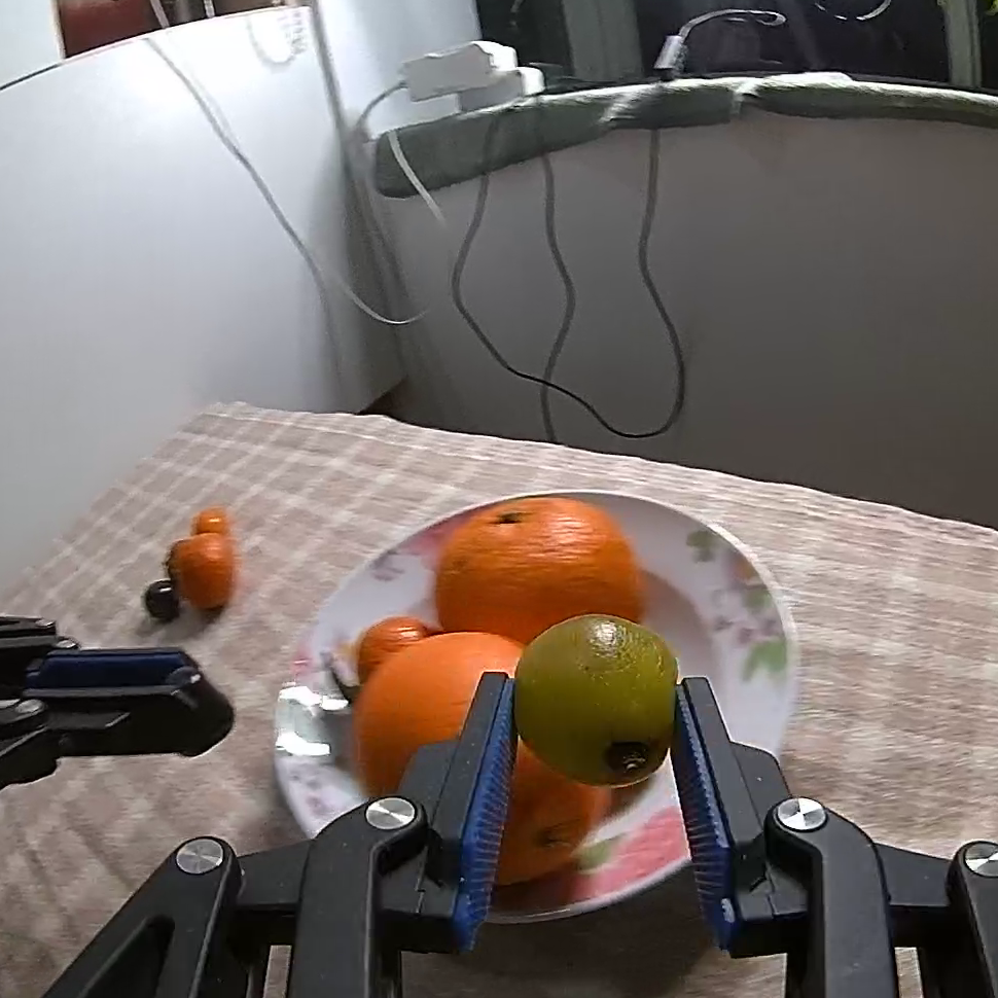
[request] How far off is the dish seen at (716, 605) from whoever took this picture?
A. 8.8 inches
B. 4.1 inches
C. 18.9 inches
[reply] A
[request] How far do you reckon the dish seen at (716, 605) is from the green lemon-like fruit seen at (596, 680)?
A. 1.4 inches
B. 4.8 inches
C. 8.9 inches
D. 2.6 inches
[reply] B
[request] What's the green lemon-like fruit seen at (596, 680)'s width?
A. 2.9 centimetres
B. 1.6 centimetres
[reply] A
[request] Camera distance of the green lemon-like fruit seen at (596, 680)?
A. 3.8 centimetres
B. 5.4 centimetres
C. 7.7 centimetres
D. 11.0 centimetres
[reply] D
